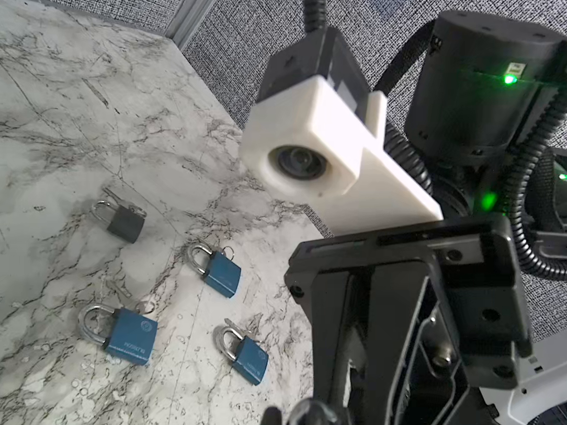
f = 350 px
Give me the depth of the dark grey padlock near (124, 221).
14.1 inches.

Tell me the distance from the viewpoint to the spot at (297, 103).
4.2 inches.

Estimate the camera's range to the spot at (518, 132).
7.0 inches.

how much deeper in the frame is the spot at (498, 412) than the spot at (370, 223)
8.5 inches.

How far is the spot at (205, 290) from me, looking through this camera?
15.5 inches.

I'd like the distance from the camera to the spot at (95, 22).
22.1 inches.

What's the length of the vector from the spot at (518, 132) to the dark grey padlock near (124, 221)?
13.2 inches.

